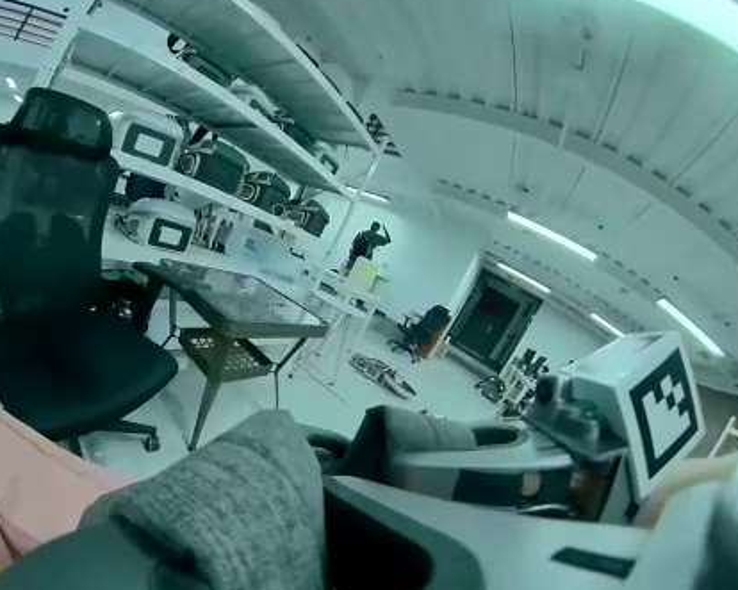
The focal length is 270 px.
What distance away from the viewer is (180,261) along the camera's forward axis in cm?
109.8

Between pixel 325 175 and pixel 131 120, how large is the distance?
1.178 metres

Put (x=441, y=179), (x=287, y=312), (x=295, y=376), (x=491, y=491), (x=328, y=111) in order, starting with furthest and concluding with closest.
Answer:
(x=441, y=179)
(x=295, y=376)
(x=328, y=111)
(x=287, y=312)
(x=491, y=491)

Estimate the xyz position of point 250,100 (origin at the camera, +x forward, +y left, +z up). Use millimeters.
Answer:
(1296, 599, 1131)

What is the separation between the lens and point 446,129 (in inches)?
121.09

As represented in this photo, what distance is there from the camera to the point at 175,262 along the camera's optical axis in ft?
3.484

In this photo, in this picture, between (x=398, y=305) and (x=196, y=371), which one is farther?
(x=398, y=305)

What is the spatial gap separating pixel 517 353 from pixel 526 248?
2.376 meters

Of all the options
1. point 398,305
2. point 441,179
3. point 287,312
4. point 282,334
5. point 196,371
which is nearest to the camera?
point 282,334

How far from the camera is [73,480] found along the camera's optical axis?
0.140 meters

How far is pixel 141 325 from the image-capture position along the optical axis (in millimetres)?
756

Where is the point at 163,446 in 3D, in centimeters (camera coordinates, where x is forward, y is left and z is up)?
(79.1, 84.4, -62.1)

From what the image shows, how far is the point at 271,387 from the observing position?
5.591 ft

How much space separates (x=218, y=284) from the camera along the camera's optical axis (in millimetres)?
1059

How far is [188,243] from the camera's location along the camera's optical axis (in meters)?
1.257

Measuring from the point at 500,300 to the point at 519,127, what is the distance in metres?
4.578

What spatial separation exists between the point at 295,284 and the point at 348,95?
1866mm

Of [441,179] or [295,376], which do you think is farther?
[441,179]

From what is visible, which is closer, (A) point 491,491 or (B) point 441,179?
(A) point 491,491

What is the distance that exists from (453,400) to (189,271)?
3643 mm

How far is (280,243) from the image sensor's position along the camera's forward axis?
192.6 centimetres

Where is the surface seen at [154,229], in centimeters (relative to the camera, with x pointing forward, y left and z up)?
(104.4, 100.6, 36.5)

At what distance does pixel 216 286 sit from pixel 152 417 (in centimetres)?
70.2
